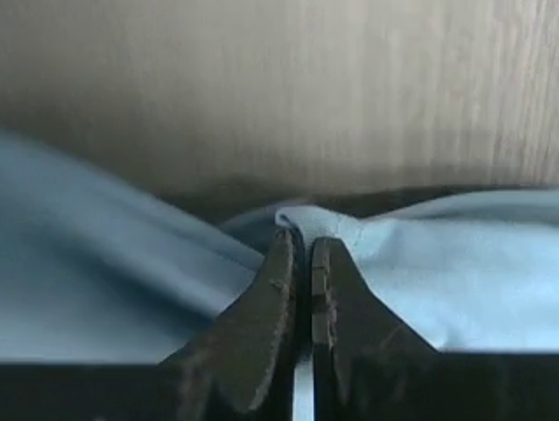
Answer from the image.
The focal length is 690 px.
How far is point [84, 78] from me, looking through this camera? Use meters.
0.149 m
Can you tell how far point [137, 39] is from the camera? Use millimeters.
146 mm
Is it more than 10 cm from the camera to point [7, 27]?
yep
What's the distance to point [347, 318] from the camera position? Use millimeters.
97 mm
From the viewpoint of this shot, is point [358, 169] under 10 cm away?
nope
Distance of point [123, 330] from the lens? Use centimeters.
17.1 cm
